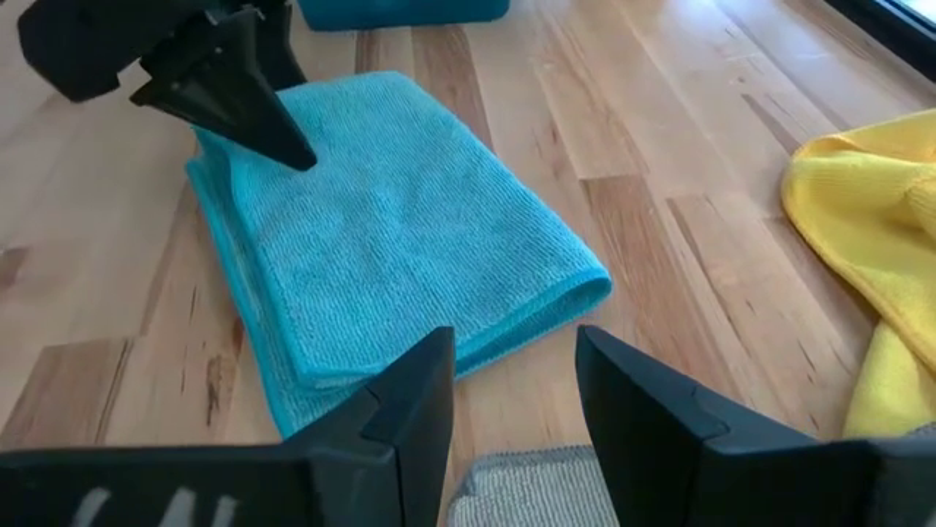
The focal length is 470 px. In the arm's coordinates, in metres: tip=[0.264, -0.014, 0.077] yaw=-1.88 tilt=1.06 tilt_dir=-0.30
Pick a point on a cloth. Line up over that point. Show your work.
Cloth: pixel (537, 489)
Going straight down, the gripper lands at: (506, 467)
Error right in the image: about 0.011 m
Error up in the image: about -0.008 m
Image right, in the arm's axes = (cos(yaw), sin(yaw)) = (cos(-1.88), sin(-1.88)) = (-0.304, -0.953)
Image up, in the arm's axes = (-sin(yaw), cos(yaw)) = (0.953, -0.304)
Move = error right * image right + error up * image up = 0.011 * (-0.304, -0.953) + (-0.008) * (0.953, -0.304) = (-0.011, -0.008) m
Target = tip + move = (0.264, -0.014) + (-0.011, -0.008) = (0.253, -0.022) m
Length of the move = sqrt((-0.011)^2 + (-0.008)^2) = 0.014 m
Lined up already (within 0.02 m)? 0.014 < 0.02, so yes
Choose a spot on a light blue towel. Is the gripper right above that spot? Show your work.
Light blue towel: pixel (398, 242)
Going straight down, the gripper lands at: (506, 467)
Error right in the image: about -0.047 m
Error up in the image: about 0.094 m
Image right, in the arm's axes = (cos(yaw), sin(yaw)) = (cos(-1.88), sin(-1.88)) = (-0.304, -0.953)
Image up, in the arm's axes = (-sin(yaw), cos(yaw)) = (0.953, -0.304)
Move = error right * image right + error up * image up = -0.047 * (-0.304, -0.953) + 0.094 * (0.953, -0.304) = (0.104, 0.016) m
Target = tip + move = (0.264, -0.014) + (0.104, 0.016) = (0.368, 0.002) m
Length of the move = sqrt(0.104^2 + 0.016^2) = 0.105 m
Lined up (within 0.02 m)? 0.105 >= 0.02, so no
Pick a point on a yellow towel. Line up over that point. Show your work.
Yellow towel: pixel (859, 182)
Going straight down, the gripper lands at: (506, 467)
Error right in the image: about 0.187 m
Error up in the image: about 0.132 m
Image right, in the arm's axes = (cos(yaw), sin(yaw)) = (cos(-1.88), sin(-1.88)) = (-0.304, -0.953)
Image up, in the arm's axes = (-sin(yaw), cos(yaw)) = (0.953, -0.304)
Move = error right * image right + error up * image up = 0.187 * (-0.304, -0.953) + 0.132 * (0.953, -0.304) = (0.069, -0.218) m
Target = tip + move = (0.264, -0.014) + (0.069, -0.218) = (0.333, -0.232) m
Length of the move = sqrt(0.069^2 + (-0.218)^2) = 0.229 m
Lined up already (within 0.02 m)? 0.229 >= 0.02, so no
